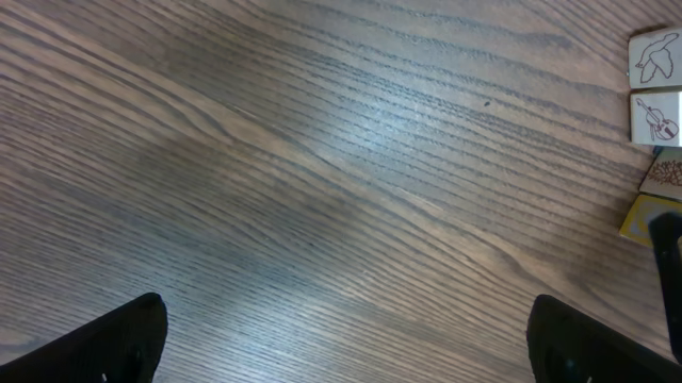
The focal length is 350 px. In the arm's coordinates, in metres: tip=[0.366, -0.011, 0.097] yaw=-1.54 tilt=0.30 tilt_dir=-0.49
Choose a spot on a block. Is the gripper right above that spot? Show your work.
Block: pixel (656, 46)
Spot straight below the gripper: (312, 215)
Offset right in the image ≈ 0.185 m
Offset up in the image ≈ 0.093 m
Image right, in the arm's axes = (cos(yaw), sin(yaw)) = (cos(-1.54), sin(-1.54)) = (0.031, -1.000)
Image up, in the arm's axes = (-sin(yaw), cos(yaw)) = (1.000, 0.031)
Move = offset right × image right + offset up × image up = 0.185 × (0.031, -1.000) + 0.093 × (1.000, 0.031) = (0.099, -0.182) m
Goal = tip + move = (0.366, -0.011) + (0.099, -0.182) = (0.465, -0.193) m
Distance to move = √(0.099² + (-0.182)²) = 0.207 m
Lined up (within 0.02 m)? 0.207 ≥ 0.02, so no
